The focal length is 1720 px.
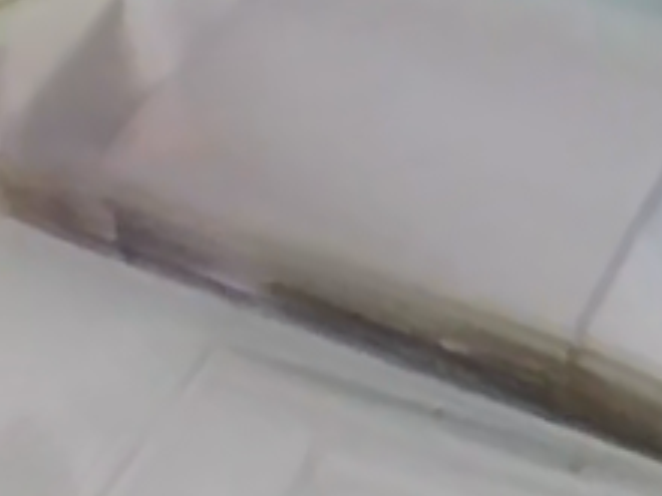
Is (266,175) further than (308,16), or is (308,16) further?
(308,16)

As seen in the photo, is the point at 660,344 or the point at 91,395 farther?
the point at 91,395

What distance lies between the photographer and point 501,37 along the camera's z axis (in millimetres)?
400

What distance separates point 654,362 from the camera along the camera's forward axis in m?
0.343

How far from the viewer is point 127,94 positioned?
0.409 m

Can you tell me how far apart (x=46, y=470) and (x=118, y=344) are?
0.124 ft

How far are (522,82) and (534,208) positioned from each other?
1.60 inches

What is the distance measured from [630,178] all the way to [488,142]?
3.4 centimetres

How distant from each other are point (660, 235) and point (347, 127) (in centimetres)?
7.7

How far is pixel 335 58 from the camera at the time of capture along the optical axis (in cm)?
40.4

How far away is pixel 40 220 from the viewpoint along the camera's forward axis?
419 mm

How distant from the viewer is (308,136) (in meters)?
0.388

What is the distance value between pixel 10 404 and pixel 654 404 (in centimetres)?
14.4

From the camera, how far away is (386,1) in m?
0.414

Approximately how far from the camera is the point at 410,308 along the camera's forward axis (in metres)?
0.359

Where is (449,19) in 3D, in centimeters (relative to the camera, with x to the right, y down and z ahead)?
(2.8, -5.5, 40.8)

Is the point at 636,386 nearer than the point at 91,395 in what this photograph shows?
Yes

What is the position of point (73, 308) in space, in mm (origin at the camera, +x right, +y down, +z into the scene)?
(-60, 14, 410)

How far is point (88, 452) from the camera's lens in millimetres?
376

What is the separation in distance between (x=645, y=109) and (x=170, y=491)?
132 mm

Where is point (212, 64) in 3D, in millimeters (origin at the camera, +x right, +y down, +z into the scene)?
(-28, -43, 407)
